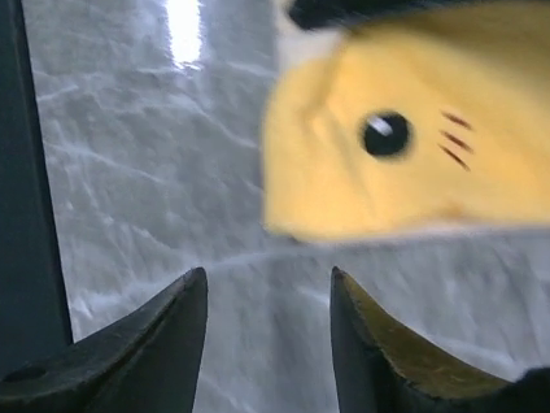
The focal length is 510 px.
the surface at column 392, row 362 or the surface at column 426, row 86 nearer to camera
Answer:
the surface at column 392, row 362
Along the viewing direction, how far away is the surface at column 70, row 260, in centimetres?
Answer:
around 22.4 cm
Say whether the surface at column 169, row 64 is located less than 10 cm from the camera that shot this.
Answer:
no
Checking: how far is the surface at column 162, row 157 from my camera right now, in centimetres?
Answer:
around 21.3 cm
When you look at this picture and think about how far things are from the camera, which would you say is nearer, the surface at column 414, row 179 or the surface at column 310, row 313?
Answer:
the surface at column 414, row 179
